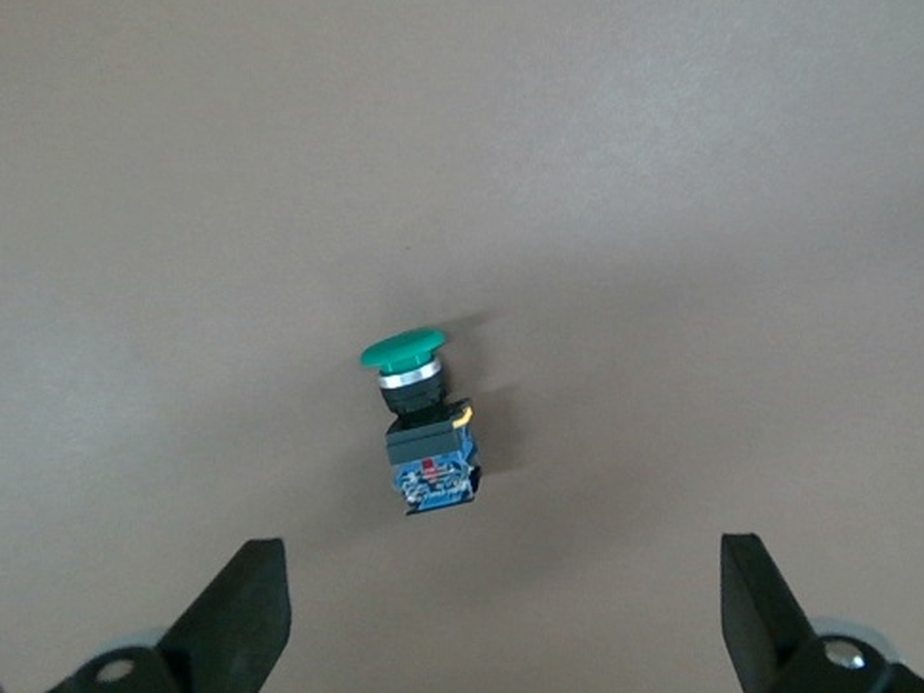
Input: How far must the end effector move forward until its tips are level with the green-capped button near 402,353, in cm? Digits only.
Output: 16.8
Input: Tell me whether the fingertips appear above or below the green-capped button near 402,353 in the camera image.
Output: below
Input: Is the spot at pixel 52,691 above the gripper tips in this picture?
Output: no
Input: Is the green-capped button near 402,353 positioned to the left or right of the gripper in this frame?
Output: left
